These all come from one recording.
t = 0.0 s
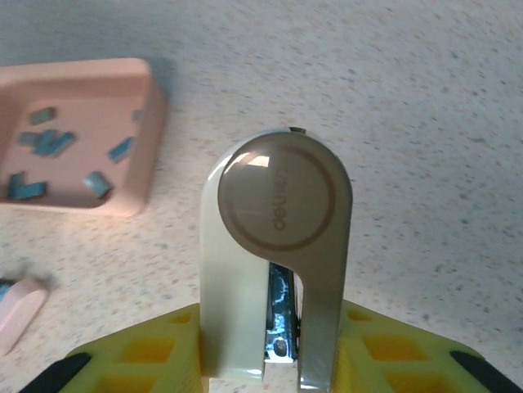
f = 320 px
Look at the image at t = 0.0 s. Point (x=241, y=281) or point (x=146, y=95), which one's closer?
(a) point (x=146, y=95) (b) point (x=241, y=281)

b

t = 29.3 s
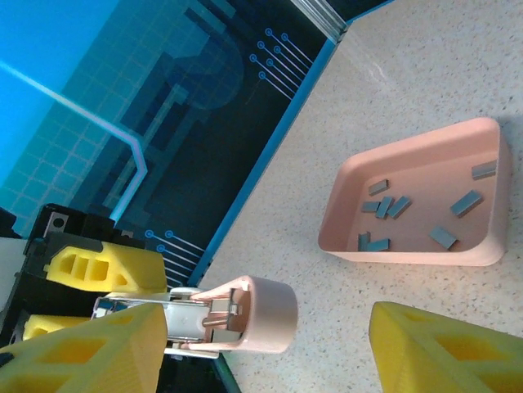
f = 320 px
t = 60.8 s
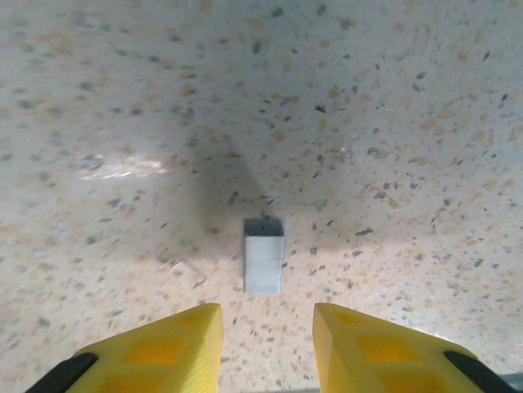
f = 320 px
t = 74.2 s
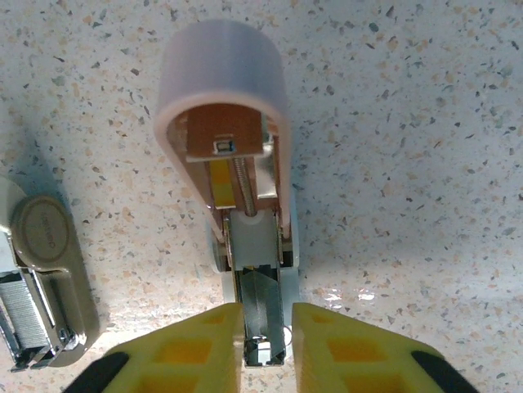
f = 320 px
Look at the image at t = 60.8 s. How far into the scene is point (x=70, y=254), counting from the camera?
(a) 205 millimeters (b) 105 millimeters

b

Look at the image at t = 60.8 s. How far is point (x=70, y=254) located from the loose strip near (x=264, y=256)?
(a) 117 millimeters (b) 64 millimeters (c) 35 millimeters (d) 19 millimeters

b

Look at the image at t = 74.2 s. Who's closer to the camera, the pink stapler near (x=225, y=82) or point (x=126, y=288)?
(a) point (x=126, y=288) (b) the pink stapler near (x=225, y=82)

b

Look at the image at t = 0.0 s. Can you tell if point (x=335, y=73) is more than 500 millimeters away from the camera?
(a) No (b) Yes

a

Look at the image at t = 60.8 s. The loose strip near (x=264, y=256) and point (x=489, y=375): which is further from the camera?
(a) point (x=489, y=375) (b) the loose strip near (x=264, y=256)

b

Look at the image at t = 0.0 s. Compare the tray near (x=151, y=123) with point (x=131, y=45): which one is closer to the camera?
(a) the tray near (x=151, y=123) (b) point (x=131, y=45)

a

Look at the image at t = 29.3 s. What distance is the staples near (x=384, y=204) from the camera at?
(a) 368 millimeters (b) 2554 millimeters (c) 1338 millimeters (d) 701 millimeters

a

